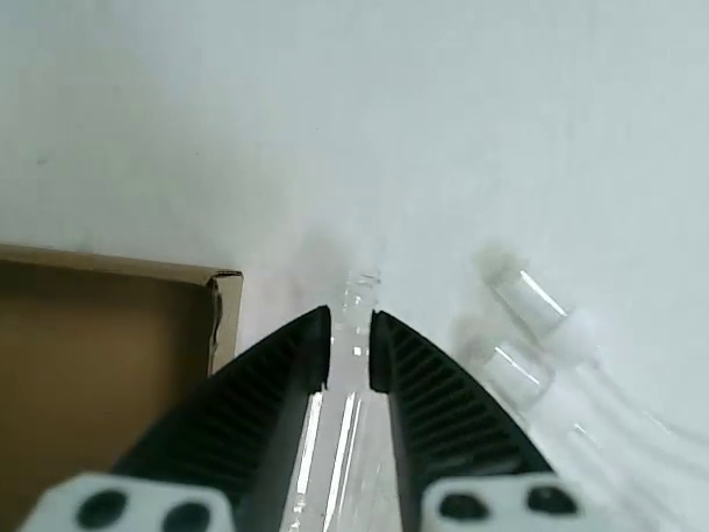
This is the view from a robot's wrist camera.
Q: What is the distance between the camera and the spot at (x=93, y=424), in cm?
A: 20.5 centimetres
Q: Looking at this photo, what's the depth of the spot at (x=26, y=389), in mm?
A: 205 millimetres
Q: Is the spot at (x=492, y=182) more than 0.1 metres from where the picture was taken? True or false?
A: true
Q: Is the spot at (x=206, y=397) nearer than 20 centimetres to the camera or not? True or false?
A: true
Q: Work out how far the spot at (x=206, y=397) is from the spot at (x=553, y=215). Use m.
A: 0.172 metres
